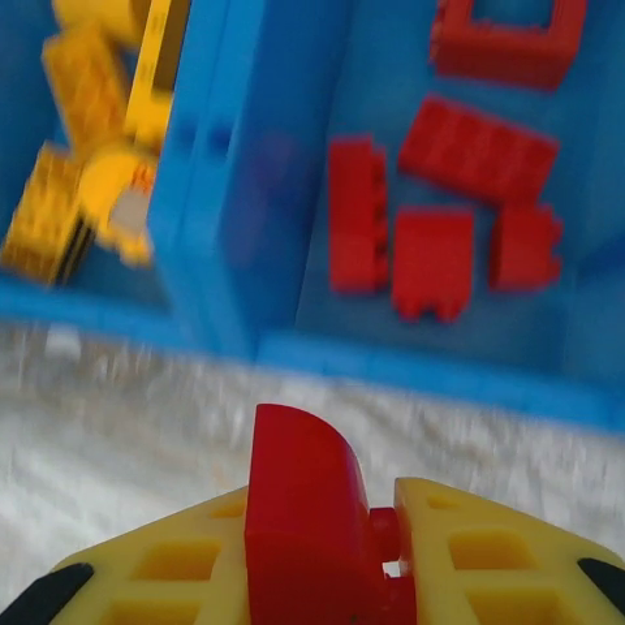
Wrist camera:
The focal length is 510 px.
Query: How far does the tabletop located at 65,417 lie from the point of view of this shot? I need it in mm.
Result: 263 mm
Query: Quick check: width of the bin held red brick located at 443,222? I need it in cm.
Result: 3.2 cm
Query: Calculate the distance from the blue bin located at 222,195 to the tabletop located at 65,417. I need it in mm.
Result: 183 mm
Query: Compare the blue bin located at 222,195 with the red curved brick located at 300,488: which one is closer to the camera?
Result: the red curved brick
